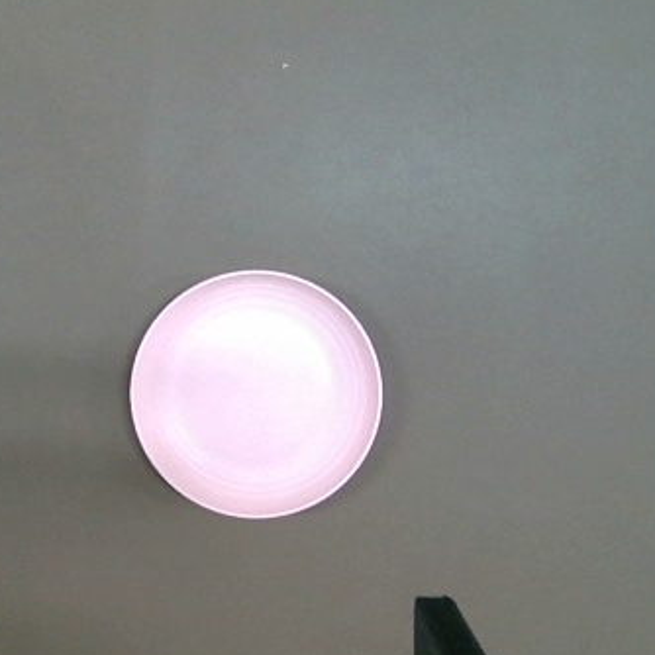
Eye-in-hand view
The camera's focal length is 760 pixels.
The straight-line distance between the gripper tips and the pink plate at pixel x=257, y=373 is 17.4 inches.
